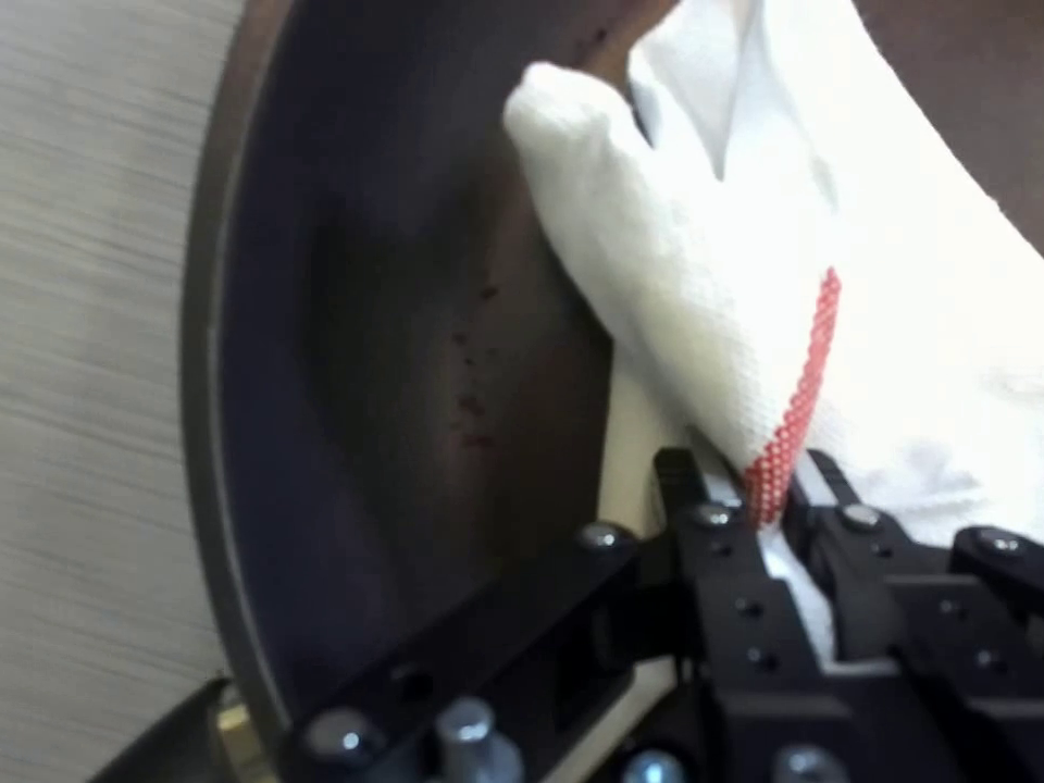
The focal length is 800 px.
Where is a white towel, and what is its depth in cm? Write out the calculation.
Location: (843, 319)
Endpoints: (606, 482), (973, 181)
Apparent size = sqrt((973 - 606)^2 + (482 - 181)^2) = 475 px
Real size: about 10.0 cm
Distance = focal length * real size / apparent size = 800 * 10.0 / 475 = 16.8 cm
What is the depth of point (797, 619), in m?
0.097
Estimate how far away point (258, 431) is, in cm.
14.5
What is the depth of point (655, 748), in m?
0.085
